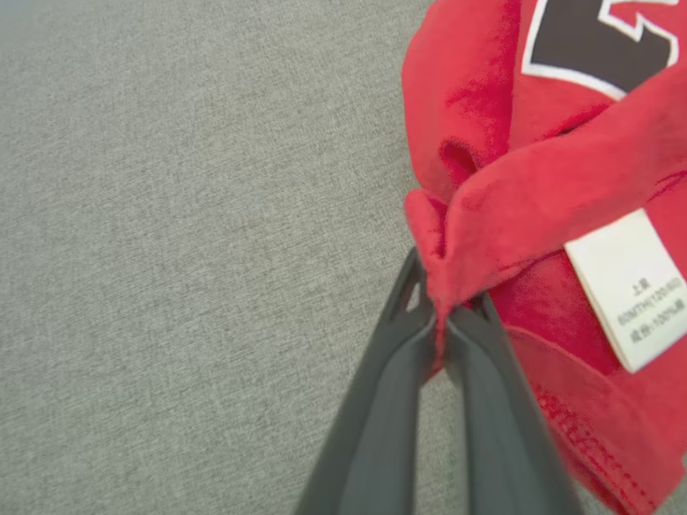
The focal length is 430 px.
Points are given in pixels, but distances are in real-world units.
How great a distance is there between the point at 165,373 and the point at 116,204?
0.08m

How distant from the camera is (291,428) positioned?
15.5 cm

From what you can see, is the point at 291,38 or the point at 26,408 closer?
the point at 26,408

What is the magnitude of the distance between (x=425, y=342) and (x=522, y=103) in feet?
0.24

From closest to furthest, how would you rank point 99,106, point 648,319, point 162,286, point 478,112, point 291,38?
1. point 648,319
2. point 478,112
3. point 162,286
4. point 291,38
5. point 99,106

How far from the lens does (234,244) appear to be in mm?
183

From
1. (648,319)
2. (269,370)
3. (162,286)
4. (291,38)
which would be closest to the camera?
(648,319)

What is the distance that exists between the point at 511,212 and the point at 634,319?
0.128ft

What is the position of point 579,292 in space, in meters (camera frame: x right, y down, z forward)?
(0.059, 0.009, 0.099)

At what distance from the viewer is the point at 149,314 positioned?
0.604 feet

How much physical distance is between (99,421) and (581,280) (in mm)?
176

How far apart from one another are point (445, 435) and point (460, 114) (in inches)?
4.06

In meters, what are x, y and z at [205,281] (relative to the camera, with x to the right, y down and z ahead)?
(-0.053, 0.009, 0.182)

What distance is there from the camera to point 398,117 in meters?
0.18

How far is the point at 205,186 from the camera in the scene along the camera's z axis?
19.8 cm

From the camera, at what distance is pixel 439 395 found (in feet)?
0.47

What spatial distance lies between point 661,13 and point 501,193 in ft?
0.26

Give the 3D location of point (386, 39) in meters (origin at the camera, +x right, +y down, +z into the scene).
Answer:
(0.020, -0.105, 0.199)

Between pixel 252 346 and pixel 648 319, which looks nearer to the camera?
pixel 648 319

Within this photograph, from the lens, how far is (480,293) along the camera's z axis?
91 millimetres

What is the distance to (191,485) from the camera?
159 mm

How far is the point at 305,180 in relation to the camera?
0.18 metres
